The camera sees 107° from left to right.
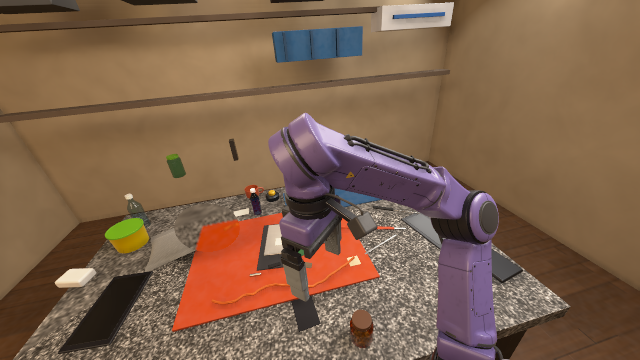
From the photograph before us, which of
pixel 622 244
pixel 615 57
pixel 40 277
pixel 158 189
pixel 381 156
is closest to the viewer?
pixel 381 156

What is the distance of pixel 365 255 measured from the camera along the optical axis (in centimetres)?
109.6

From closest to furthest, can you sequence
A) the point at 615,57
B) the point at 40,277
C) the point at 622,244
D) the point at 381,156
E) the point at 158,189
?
the point at 381,156 → the point at 615,57 → the point at 622,244 → the point at 40,277 → the point at 158,189

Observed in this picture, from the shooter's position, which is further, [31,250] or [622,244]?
[31,250]

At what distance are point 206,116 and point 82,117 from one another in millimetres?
1130

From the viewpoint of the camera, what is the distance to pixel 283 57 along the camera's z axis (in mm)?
1984

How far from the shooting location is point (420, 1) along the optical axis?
2611 millimetres

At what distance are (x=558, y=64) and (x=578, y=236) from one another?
4.500ft

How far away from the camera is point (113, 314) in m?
0.924

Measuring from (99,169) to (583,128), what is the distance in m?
4.441

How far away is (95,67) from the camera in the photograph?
7.267ft

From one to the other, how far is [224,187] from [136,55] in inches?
62.06

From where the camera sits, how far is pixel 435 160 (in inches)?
136.59

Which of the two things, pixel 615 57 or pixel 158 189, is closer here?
pixel 615 57

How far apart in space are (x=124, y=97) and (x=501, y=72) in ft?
12.081

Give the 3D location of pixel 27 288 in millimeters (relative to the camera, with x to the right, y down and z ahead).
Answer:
(-2464, 914, 2023)

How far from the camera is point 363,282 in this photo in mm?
986

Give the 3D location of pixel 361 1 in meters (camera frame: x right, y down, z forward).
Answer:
(0.428, -1.842, 2.480)

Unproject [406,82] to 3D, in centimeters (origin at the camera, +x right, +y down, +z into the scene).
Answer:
(107.7, -121.4, 299.1)

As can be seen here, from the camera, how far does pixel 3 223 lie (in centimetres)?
205.3

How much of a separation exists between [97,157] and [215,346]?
2.784 m

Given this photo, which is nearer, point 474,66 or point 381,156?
point 381,156

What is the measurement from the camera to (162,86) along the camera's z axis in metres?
2.405
